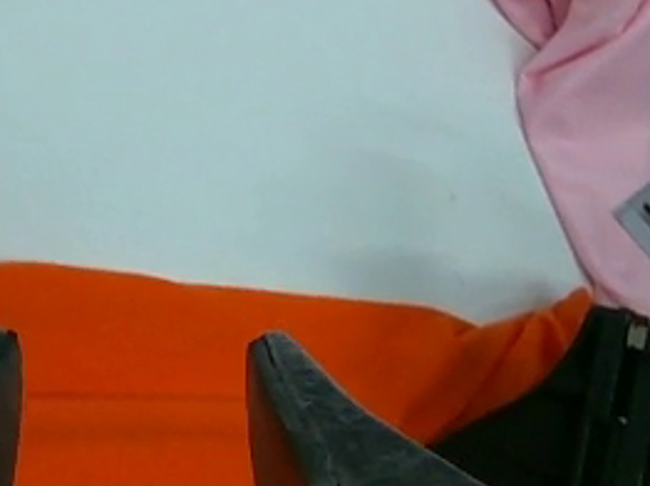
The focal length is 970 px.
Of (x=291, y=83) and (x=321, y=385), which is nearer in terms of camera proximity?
(x=321, y=385)

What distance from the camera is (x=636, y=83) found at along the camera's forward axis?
0.68m

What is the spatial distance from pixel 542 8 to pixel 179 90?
0.31 m

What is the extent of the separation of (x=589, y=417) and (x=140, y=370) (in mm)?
196

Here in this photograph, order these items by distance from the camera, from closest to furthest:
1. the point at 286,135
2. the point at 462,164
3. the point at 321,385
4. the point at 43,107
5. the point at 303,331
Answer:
the point at 321,385 → the point at 43,107 → the point at 303,331 → the point at 286,135 → the point at 462,164

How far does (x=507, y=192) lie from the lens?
2.036 ft

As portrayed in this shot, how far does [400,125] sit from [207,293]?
0.18 m

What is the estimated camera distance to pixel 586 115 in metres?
0.68

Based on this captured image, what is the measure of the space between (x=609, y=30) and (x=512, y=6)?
2.56 inches

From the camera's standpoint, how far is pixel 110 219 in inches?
17.21

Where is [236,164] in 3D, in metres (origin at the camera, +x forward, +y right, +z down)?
(0.494, -0.045, -0.040)

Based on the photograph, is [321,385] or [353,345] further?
[353,345]

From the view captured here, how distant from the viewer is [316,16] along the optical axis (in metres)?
0.56

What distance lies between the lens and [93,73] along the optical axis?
1.496 ft

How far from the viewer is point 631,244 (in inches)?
26.51

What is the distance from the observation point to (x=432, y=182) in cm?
58.2

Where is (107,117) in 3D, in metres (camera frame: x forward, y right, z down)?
(0.453, -0.103, -0.060)

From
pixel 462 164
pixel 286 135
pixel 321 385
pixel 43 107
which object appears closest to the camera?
pixel 321 385

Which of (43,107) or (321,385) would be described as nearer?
(321,385)

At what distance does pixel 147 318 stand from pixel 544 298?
0.28 metres

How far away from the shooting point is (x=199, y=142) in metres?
0.48

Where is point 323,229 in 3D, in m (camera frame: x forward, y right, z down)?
(0.517, -0.002, -0.007)

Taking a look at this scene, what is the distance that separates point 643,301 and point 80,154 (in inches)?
15.52
